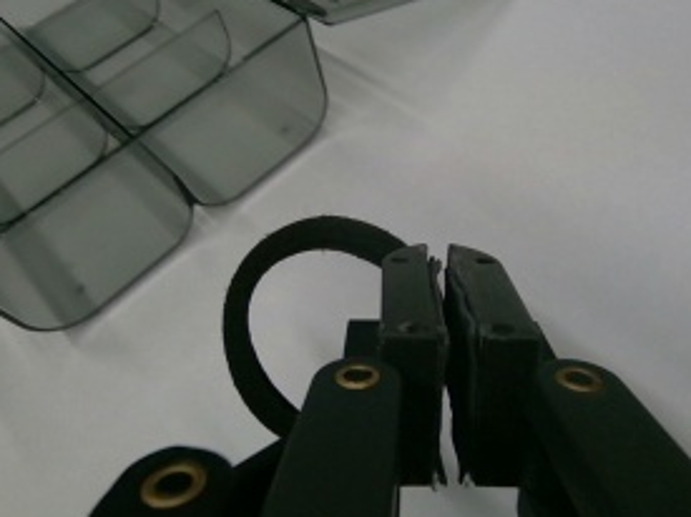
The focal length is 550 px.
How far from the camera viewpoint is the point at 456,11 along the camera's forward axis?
0.735 feet

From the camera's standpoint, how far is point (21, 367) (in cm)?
17.4

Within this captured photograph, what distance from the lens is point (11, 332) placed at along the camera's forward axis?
18.3 centimetres

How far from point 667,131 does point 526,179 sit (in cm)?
4.9

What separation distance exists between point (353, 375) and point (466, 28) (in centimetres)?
18.9

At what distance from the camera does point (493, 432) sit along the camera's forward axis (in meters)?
0.073

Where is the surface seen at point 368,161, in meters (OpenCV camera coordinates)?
(0.008, -0.034, 0.189)

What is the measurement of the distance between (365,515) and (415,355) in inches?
1.06

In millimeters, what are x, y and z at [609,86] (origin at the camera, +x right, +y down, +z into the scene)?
(93, -61, 185)

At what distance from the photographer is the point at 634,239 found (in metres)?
0.152

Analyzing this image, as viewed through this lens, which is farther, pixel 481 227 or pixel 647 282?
pixel 481 227

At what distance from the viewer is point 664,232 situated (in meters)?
0.151

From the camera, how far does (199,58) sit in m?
0.220

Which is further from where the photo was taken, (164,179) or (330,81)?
(330,81)

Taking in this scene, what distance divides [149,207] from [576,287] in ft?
0.417

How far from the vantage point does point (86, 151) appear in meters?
0.217

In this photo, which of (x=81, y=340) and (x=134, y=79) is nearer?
(x=81, y=340)
